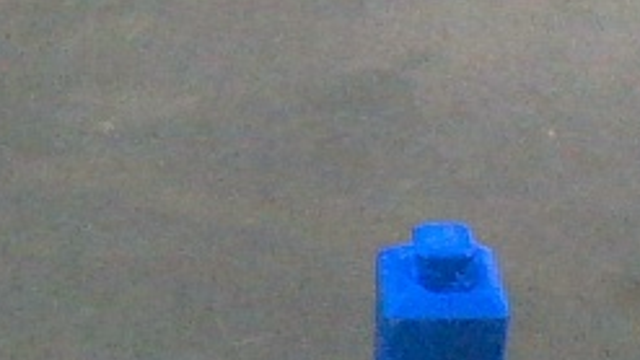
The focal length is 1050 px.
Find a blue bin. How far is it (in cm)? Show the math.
Position in the image: (441, 304)
Endpoints: (377, 341), (503, 341)
Apparent size = 503 - 377 = 126 px
True size: about 4.6 cm
Distance = focal length * true size / apparent size = 1050 * 4.6 / 126 = 38.3 cm
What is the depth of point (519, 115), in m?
0.702
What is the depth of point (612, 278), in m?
0.528
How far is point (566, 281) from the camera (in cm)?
52.5
